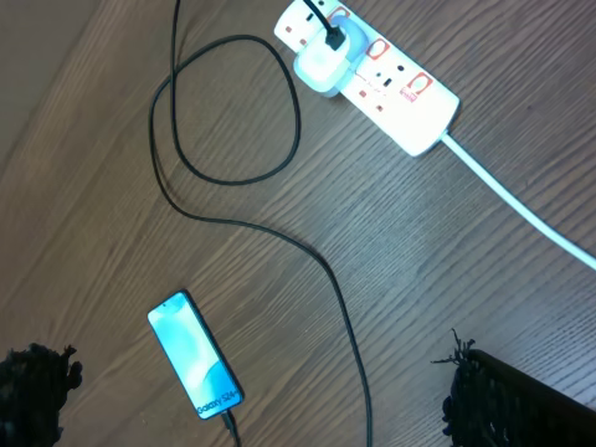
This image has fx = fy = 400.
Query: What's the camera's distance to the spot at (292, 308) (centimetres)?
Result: 46.8
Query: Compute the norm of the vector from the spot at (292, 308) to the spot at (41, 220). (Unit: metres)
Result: 0.432
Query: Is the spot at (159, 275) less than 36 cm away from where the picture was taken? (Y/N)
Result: N
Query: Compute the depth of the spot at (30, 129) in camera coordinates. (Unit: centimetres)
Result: 59.9
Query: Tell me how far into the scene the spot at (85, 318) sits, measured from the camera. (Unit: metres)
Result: 0.582
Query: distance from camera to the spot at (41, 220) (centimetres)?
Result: 60.1
